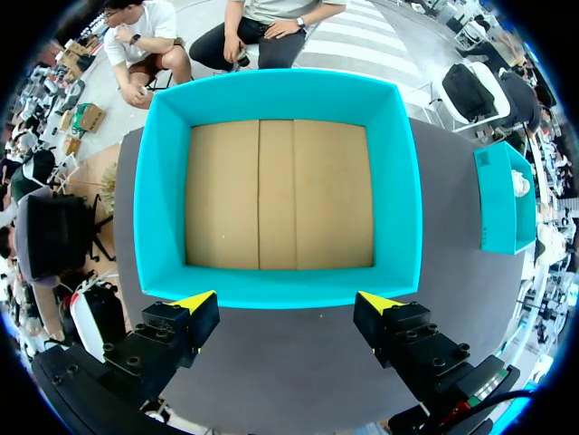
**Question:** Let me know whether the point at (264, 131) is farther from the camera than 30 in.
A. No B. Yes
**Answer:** A. No

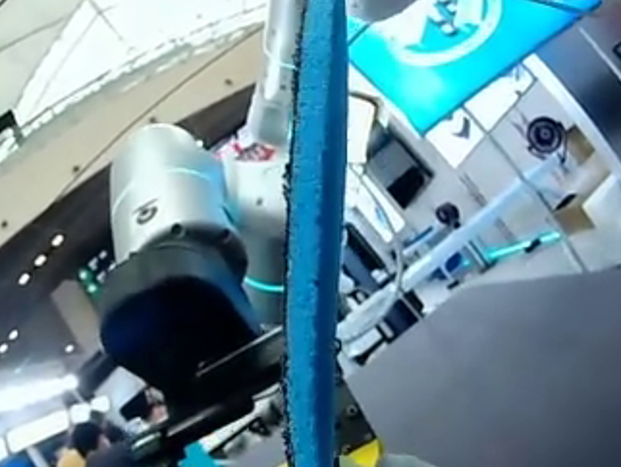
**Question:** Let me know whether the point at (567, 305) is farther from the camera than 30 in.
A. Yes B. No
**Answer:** B. No

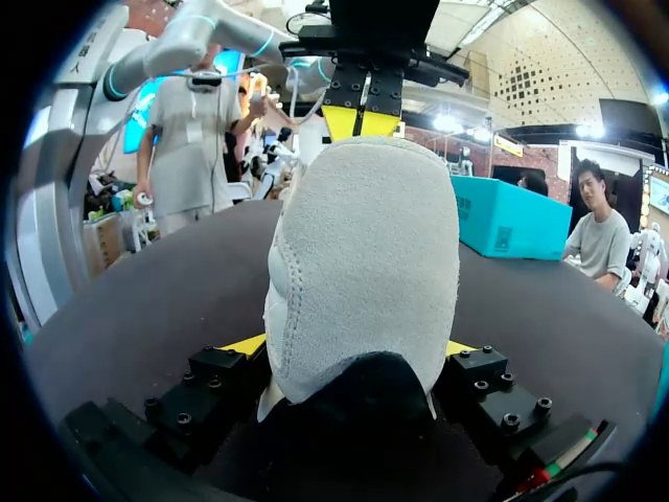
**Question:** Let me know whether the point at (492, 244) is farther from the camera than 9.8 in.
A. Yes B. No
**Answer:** A. Yes

